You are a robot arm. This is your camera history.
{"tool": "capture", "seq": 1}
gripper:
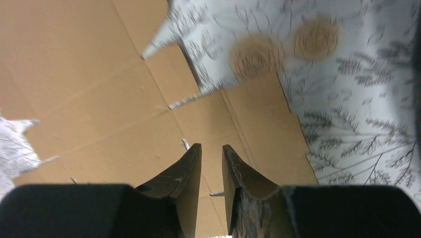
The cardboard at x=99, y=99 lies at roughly 21.3 centimeters from the camera.
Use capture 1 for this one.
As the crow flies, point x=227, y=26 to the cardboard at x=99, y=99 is 14.5 centimeters.
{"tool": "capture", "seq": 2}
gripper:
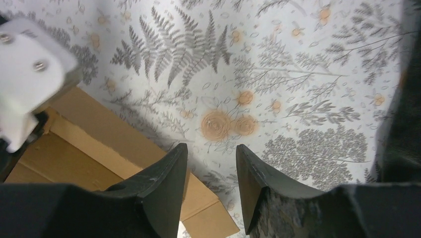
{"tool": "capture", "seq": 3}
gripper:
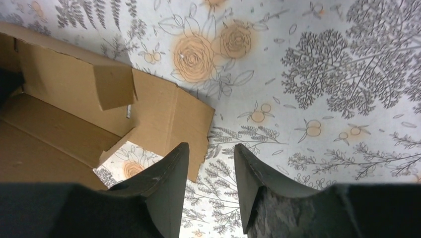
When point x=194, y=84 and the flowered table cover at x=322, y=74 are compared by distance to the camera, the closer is the flowered table cover at x=322, y=74.
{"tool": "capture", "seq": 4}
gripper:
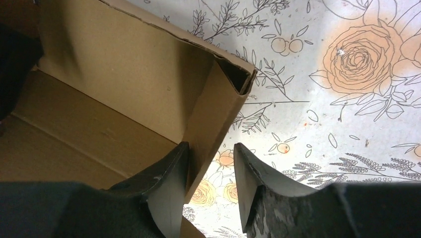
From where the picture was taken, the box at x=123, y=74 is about 17.5 centimeters away.
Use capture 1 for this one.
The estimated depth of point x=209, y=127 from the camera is 18.7 centimeters.
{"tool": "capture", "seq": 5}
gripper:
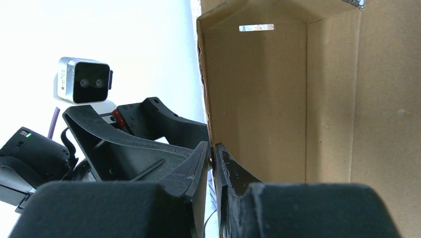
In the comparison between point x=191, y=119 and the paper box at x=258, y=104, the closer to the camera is the paper box at x=258, y=104.
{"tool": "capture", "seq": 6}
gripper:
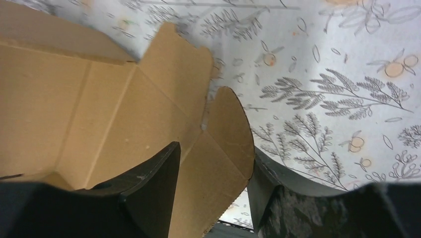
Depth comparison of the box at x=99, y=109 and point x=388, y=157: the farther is the box at x=99, y=109.
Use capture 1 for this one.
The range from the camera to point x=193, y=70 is 17.4 centimeters.
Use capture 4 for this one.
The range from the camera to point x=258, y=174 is 9.0 centimeters.
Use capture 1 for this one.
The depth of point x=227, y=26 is 15.6 centimeters.
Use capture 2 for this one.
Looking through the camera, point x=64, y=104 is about 22.0 centimeters away.
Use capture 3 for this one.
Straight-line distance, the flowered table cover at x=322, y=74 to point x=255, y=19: 6.7 centimeters.
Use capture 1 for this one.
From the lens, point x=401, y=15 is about 12.4 centimeters away.
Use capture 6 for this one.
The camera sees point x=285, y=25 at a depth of 16.4 centimeters.
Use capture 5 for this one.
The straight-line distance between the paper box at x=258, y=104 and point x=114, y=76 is 54.4 centimeters.
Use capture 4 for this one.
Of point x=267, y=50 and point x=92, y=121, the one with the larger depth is point x=92, y=121.
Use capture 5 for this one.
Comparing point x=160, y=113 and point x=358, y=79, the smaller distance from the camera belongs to point x=358, y=79.
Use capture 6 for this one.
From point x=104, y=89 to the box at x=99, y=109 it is 2.2 centimeters.
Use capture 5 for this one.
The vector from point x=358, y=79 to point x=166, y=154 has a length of 14.6 centimeters.
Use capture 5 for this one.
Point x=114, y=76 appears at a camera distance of 61.3 centimeters.
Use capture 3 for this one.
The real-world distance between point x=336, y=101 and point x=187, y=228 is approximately 23.4 centimeters.
